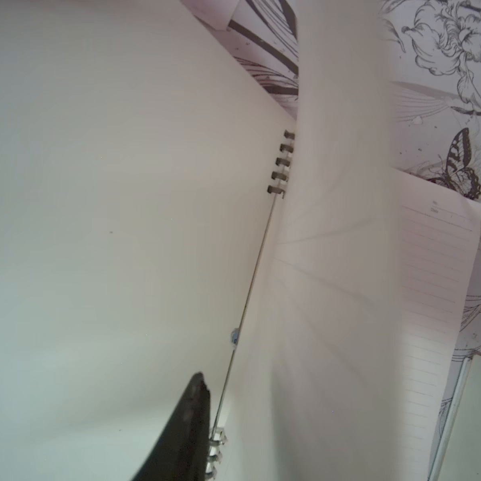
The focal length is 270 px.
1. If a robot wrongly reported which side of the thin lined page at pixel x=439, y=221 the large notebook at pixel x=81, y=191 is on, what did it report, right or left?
right
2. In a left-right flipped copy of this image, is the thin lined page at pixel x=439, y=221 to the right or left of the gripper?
left
